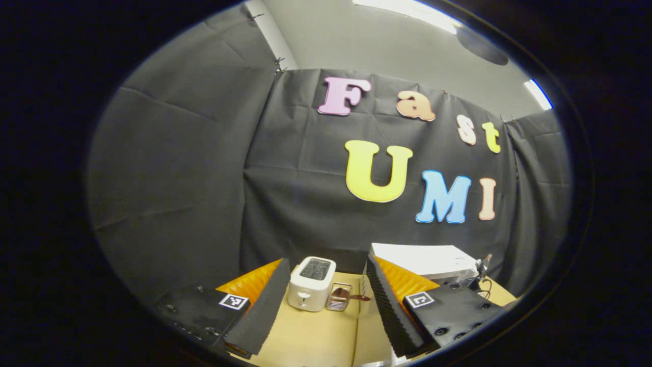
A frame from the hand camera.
* **straight-line distance the white toaster @ (312, 283) to the small metal holder @ (338, 298):** 13cm
* **further back: the spot at pixel (324, 74) or the white toaster @ (312, 283):** The spot at pixel (324, 74)
* **the spot at pixel (358, 233) observed depth:** 74cm
* **lens-to-spot at pixel (406, 121) distance:** 76cm
* **point-to-point distance the spot at pixel (352, 243)–the spot at pixel (266, 257):** 46cm
* **the spot at pixel (266, 257) depth estimate:** 74cm
